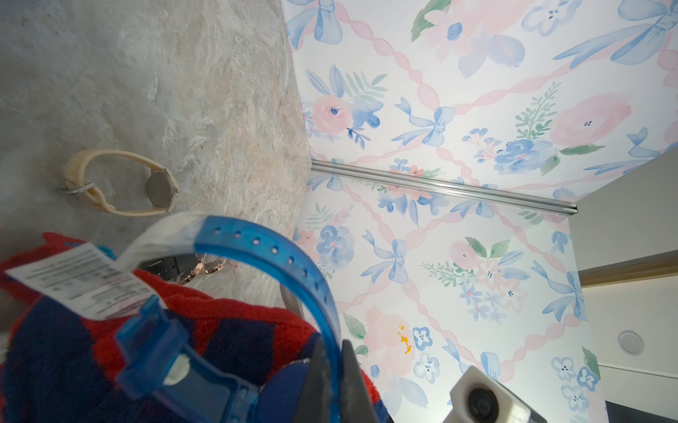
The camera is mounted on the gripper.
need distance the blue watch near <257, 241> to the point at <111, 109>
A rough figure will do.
8 inches
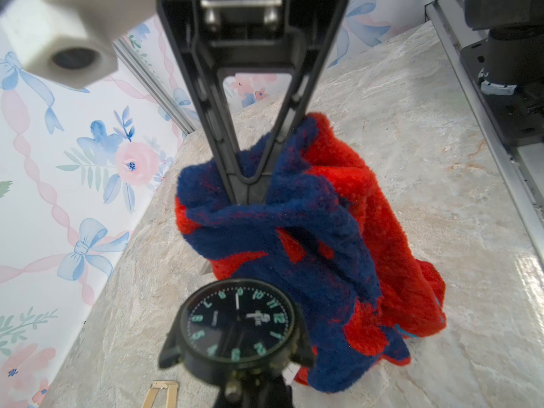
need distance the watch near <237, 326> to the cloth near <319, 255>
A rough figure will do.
2 inches
